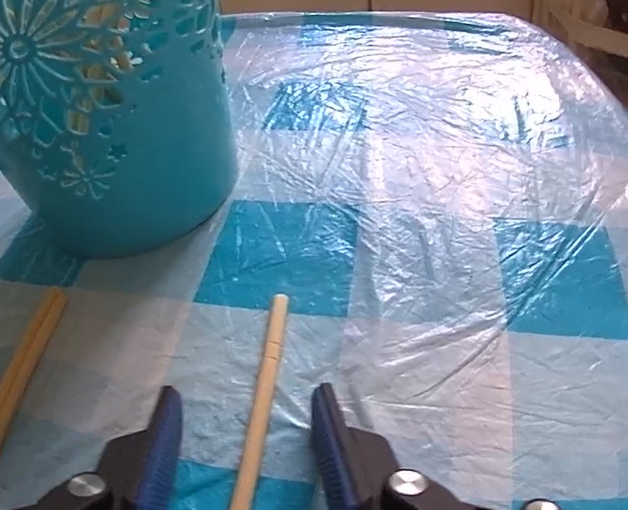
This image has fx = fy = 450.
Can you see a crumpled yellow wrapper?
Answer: No
Locate a teal cut-out basket and estimate the distance from the camera (mm).
Answer: (72,56), 107 millimetres
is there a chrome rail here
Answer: No
Checking: how far is point (276,136) from the blue checked tablecloth seen at (469,166)?
Answer: 96 millimetres
